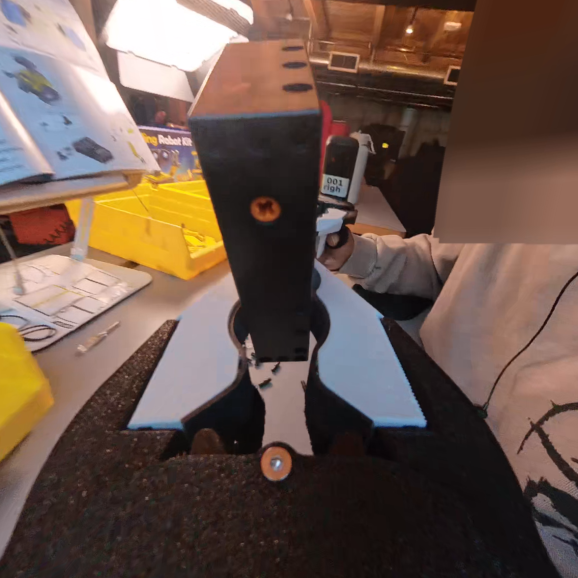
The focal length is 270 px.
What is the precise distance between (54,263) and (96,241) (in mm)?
121

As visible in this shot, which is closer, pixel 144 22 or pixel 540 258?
pixel 540 258

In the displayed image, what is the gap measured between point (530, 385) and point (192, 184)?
32.13 inches

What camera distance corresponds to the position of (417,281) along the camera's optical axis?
50.4cm

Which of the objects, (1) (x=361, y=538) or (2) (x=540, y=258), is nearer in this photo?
(1) (x=361, y=538)

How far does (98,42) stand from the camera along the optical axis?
0.566m

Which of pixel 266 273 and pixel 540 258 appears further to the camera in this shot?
pixel 540 258

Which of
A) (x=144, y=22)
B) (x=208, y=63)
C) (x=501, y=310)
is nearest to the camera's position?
(x=501, y=310)

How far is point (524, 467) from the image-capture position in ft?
0.711

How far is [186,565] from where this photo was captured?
0.040m

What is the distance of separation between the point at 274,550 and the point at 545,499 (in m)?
0.269

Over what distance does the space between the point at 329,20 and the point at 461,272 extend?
6.674 m

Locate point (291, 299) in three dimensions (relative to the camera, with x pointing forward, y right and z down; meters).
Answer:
(0.094, 0.001, 0.004)

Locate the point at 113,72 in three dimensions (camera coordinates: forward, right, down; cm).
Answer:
(60.2, -39.3, -48.1)

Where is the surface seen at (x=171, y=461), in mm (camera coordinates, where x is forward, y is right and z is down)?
(52, -23, 33)

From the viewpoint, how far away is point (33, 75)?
294 millimetres

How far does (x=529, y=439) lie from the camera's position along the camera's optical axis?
22.1 centimetres

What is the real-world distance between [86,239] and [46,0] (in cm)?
30.5

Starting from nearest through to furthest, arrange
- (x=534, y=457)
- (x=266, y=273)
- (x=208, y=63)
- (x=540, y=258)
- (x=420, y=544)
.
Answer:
(x=420, y=544) < (x=266, y=273) < (x=534, y=457) < (x=540, y=258) < (x=208, y=63)

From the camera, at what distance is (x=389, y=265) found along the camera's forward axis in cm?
50.1

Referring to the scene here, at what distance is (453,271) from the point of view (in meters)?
0.402

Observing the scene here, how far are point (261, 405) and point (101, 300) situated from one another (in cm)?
28.5

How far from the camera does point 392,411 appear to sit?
0.066m
